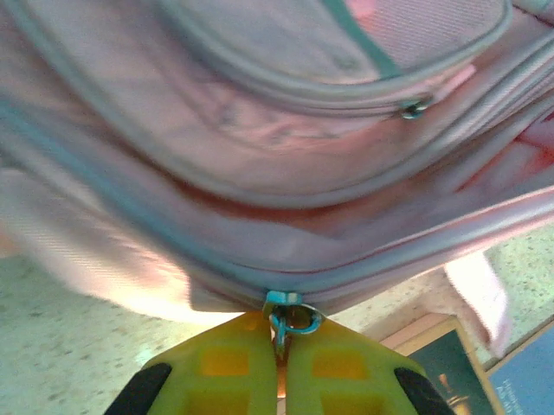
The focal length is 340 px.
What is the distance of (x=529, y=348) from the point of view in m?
0.223

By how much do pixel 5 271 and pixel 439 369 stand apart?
0.741 feet

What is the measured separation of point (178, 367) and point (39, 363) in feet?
0.432

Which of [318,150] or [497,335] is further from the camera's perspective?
[497,335]

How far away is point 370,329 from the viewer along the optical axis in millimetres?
198

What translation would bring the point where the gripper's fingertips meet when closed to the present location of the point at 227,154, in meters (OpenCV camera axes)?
(-0.020, -0.055, 0.037)

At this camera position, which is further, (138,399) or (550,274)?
(550,274)

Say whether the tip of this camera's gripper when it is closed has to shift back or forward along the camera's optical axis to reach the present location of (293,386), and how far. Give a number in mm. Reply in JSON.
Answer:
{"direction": "back", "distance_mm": 35}

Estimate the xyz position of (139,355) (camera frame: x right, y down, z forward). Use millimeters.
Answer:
(-67, 72, 162)

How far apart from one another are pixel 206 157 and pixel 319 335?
0.261 ft

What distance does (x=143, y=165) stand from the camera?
0.406 ft

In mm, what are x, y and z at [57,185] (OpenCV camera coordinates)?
(-73, -7, 111)

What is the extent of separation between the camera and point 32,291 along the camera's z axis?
0.156m

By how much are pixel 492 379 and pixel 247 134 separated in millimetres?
217

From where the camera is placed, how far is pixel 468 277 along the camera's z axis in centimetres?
22.4

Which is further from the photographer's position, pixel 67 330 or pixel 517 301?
pixel 517 301

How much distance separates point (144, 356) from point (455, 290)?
0.193 m

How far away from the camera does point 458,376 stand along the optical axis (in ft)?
0.610

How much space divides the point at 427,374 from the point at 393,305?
40 mm

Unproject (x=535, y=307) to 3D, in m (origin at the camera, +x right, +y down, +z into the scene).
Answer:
(0.183, 0.071, 0.237)

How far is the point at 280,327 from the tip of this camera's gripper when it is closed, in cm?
1.6

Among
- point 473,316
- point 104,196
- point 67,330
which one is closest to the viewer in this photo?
point 104,196

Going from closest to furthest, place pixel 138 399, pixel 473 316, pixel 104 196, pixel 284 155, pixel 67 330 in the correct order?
pixel 138 399 → pixel 104 196 → pixel 284 155 → pixel 67 330 → pixel 473 316

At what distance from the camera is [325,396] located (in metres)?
0.058

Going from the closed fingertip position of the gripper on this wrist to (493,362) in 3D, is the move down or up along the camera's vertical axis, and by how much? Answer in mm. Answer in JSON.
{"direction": "down", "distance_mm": 67}

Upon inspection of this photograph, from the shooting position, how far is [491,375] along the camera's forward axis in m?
0.211

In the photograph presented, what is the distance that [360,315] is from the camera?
19.8 centimetres
